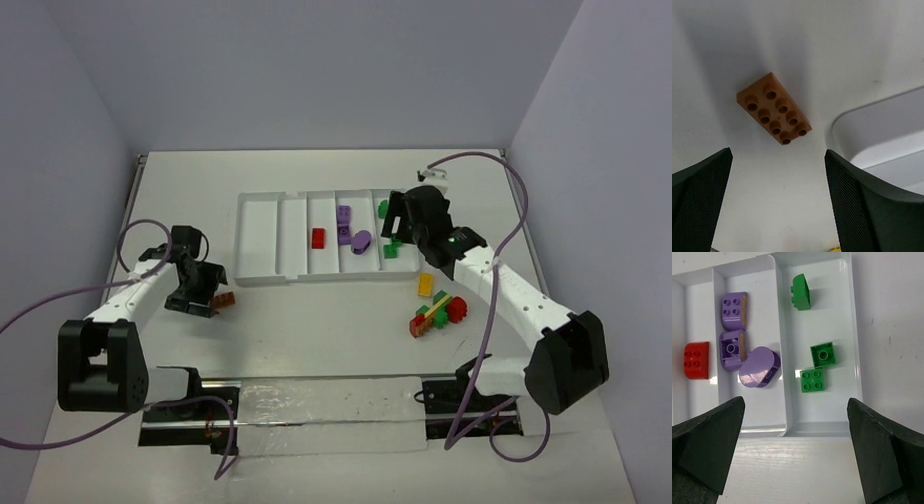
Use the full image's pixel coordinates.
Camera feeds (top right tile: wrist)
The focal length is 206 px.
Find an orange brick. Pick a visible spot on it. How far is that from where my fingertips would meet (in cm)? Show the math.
Where the fingertips would meet: pixel (776, 151), depth ~ 14.9 cm
Orange brick: pixel (774, 108), depth ~ 15.4 cm
Ahead = object depth - fingertip depth = 15.4 - 14.9 = 0.5 cm
Right of the fingertips ~ -0.2 cm
Down from the fingertips ~ -3.1 cm
Straight-line distance = sqrt(ahead**2 + right**2 + down**2) = sqrt(0.5**2 + (-0.2)**2 + (-3.1)**2) = 3.1 cm
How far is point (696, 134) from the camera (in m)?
0.167
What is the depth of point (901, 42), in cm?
14.2
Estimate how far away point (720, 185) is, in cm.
12.7
